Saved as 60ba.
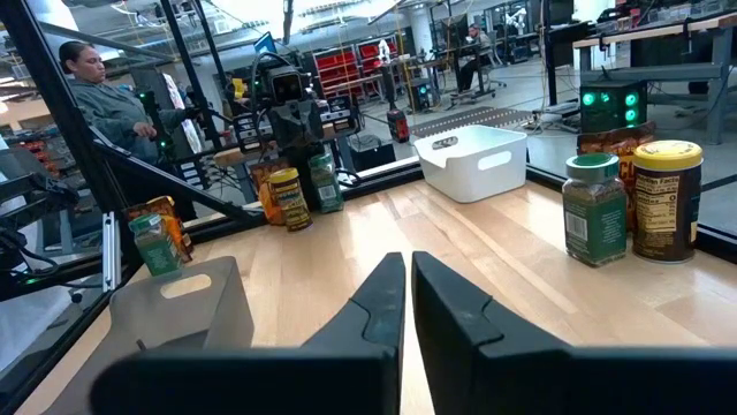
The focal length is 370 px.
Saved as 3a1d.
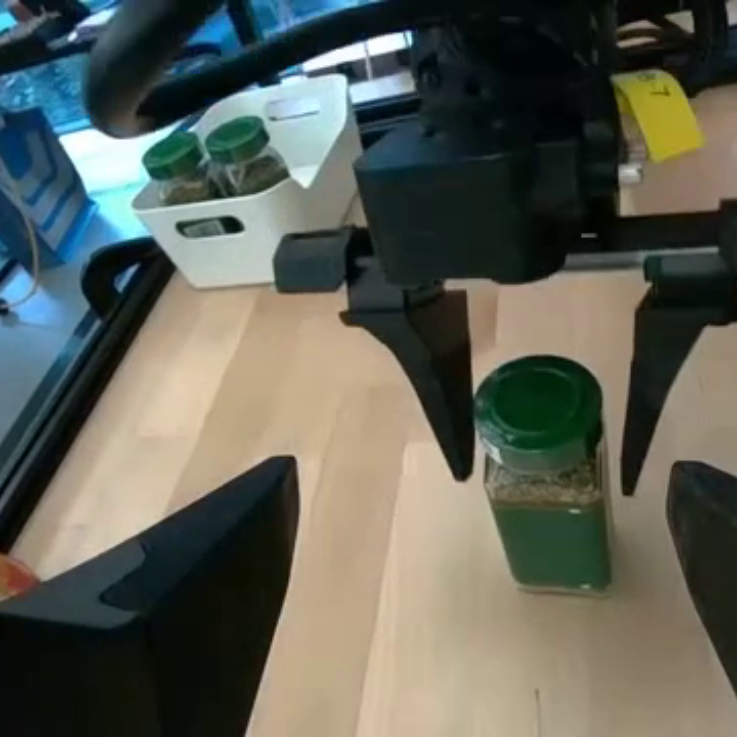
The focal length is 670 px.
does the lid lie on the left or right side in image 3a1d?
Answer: Left
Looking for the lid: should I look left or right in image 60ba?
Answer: Right
